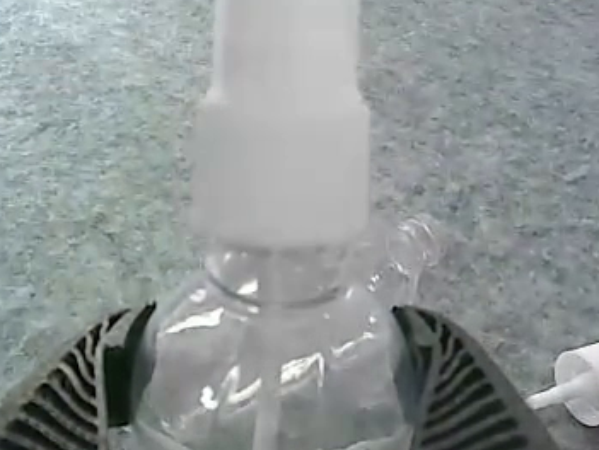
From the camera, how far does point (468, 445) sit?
96mm

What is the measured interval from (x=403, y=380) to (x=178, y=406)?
0.113 ft

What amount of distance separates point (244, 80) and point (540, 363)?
0.23 m

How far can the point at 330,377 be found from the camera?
120mm

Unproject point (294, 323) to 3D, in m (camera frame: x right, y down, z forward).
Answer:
(-0.001, 0.015, 0.118)

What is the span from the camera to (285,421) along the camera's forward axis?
0.12 m

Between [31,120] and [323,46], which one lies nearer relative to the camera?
[323,46]

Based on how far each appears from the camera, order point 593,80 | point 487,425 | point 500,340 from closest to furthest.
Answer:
point 487,425
point 500,340
point 593,80

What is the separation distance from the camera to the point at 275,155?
11.0cm

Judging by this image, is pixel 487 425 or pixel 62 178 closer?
pixel 487 425

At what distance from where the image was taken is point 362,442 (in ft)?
0.40

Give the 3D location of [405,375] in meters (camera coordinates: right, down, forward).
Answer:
(0.016, 0.023, 0.119)

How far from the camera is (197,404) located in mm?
120

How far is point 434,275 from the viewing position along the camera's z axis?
0.33m

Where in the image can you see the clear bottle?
(263, 442)

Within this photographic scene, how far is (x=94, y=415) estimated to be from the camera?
0.340 ft

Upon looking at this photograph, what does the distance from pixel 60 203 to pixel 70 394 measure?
232 millimetres

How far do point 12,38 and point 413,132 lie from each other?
0.712ft
